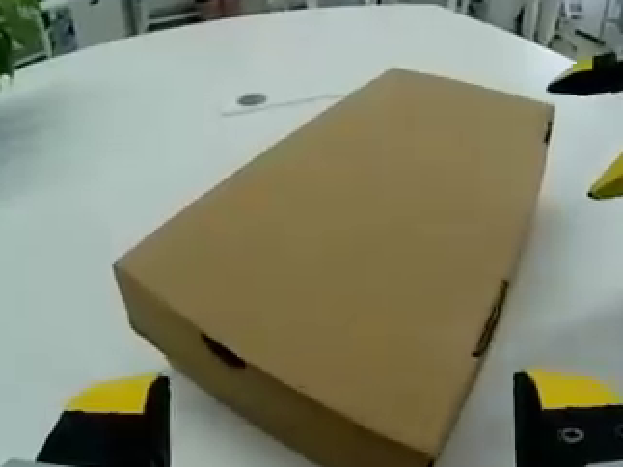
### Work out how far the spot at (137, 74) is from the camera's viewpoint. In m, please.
0.644 m

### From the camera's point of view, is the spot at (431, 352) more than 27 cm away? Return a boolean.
false

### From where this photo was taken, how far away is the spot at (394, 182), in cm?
20.8 cm

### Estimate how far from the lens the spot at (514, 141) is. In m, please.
0.235 m

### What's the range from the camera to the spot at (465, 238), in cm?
17.3 cm

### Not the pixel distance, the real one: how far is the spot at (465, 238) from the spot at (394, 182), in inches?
2.1 in

